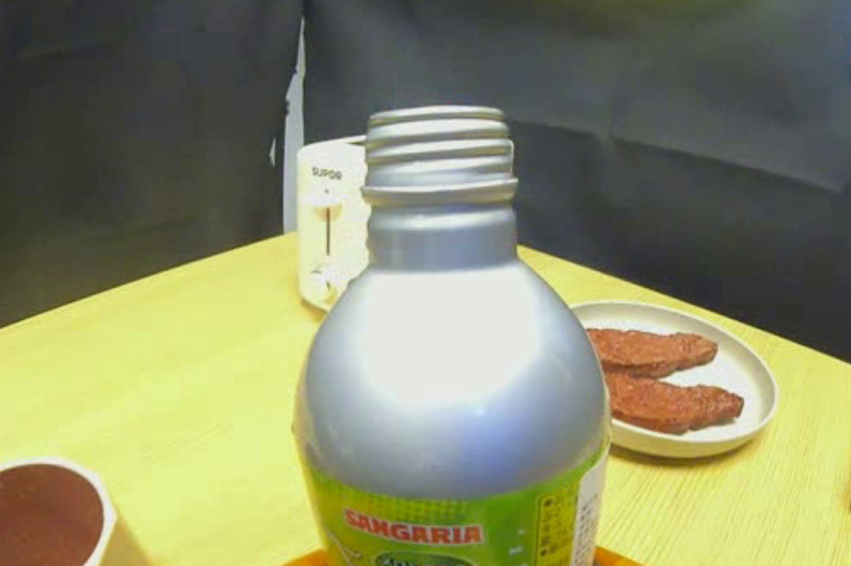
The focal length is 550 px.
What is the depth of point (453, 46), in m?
0.748
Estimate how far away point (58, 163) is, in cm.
68.9
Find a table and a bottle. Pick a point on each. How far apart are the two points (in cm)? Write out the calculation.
Table: pixel (178, 383), depth: about 41.6 cm
Bottle: pixel (451, 455), depth: about 8.4 cm
Difference in the image plane: about 23.5 cm
Depth difference = 41.6 - 8.4 = 33.2 cm
Total distance = sqrt(difference in the image plane^2 + depth difference^2) = sqrt(23.5^2 + 33.2^2) = 40.7 cm
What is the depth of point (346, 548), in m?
0.097
